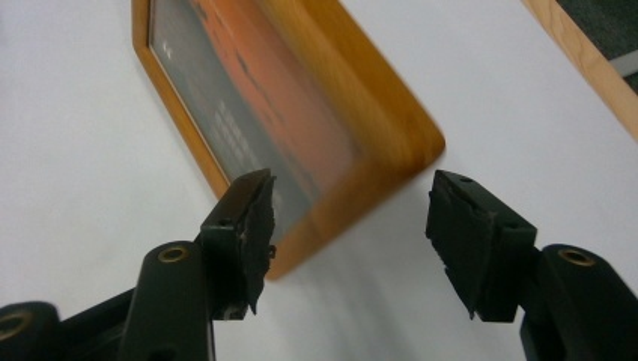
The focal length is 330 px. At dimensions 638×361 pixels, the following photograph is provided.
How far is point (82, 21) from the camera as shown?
218mm

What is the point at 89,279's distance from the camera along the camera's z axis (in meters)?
0.17

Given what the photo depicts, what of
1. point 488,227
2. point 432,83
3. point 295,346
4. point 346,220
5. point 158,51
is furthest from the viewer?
point 432,83

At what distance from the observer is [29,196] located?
180mm

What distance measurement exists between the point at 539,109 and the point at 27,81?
0.34m

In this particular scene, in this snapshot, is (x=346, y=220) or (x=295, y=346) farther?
(x=295, y=346)

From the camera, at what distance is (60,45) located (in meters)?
0.21

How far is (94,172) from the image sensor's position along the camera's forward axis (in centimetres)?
18.8

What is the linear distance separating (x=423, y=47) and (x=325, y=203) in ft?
0.58

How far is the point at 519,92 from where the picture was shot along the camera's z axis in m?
0.24

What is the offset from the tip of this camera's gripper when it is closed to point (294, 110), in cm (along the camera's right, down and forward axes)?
(-1.8, -3.1, 0.5)

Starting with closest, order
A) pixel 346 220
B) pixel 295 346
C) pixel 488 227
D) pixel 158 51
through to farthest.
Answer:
pixel 488 227 < pixel 346 220 < pixel 295 346 < pixel 158 51

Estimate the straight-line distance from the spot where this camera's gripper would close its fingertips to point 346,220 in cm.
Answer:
1.2

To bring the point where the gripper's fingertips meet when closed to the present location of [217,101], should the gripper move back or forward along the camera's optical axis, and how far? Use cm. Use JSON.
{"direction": "forward", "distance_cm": 4.7}

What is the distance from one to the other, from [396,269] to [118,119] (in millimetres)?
191

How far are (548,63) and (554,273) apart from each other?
0.25m

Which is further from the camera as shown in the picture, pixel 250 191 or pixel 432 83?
pixel 432 83

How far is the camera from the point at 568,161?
223 millimetres

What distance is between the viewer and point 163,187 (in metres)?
0.19

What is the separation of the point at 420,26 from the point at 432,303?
0.649 ft

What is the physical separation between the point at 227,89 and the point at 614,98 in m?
0.30

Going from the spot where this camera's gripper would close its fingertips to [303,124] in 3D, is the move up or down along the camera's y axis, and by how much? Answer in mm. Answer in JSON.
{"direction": "up", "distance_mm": 26}

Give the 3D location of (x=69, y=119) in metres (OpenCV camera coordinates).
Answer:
(-0.151, -0.037, 0.197)

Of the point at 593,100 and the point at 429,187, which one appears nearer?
the point at 429,187

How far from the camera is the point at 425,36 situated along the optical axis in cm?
24.5

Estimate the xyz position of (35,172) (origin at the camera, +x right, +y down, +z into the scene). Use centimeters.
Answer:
(-16.1, -0.4, 18.5)

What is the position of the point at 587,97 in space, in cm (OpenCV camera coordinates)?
(20.1, -6.2, 24.3)
